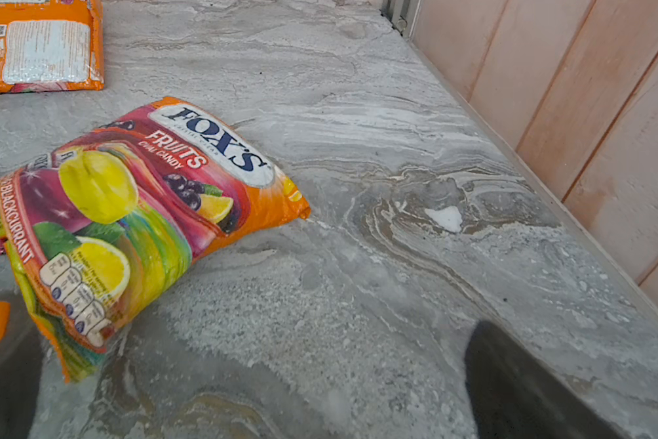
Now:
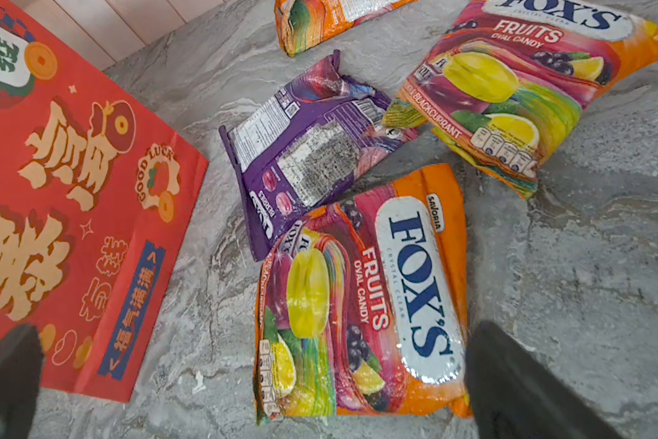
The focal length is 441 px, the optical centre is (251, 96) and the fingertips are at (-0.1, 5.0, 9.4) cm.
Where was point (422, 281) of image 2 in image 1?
out of view
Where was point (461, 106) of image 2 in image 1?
[54, 217]
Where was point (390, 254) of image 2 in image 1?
out of view
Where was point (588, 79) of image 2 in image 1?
[210, 221]
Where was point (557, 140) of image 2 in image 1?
[149, 293]
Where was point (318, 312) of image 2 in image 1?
out of view
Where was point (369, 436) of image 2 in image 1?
out of view
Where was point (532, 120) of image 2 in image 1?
[129, 257]
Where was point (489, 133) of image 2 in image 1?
[69, 265]
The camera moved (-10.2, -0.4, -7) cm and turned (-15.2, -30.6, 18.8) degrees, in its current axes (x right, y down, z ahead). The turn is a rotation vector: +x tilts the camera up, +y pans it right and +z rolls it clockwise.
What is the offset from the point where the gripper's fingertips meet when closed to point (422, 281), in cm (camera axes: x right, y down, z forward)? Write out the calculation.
Same point in image 1: out of view, so can't triangulate
Estimated depth ≈ 26.1 cm
Right of the camera ≈ 10.1 cm
Down from the camera ≈ 10.3 cm
From the fingertips = (right, down, depth) − fingertips = (10.1, 10.3, 26.1) − (-0.1, 5.0, 9.4) = (10.2, 5.3, 16.7) cm
Between the fingers? no
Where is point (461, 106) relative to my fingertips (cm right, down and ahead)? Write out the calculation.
Same point in image 1: (54, 217)
Lens distortion: small
Corrected for the turn = (54, 217) rotated by (15.2, 30.6, -18.8) degrees = (327, 106)
Parallax in x = 327 − 461 = -134 px
Pixels from centre = 327 − 251 = 76 px
Depth = (focal length × move right − pixels from centre × move ahead) ÷ parallax = (441 × (-10.2) − 76 × (-7)) ÷ (-134) = (-4498.2 − (-532)) ÷ (-134) = -3966.2 ÷ (-134) = 29.6 cm
Right of the camera = (x − centre x) × depth ÷ focal length = (461 − 251) × 29.6 ÷ 441 = 14.1 cm
Down from the camera = (y − centre y) × depth ÷ focal length = (106 − 96) × 29.6 ÷ 441 = 0.7 cm
From the fingertips = (right, down, depth) − fingertips = (14.1, 0.7, 29.6) − (-0.1, 5.0, 9.4) = (14.2, -4.3, 20.2) cm
Between the fingers? no
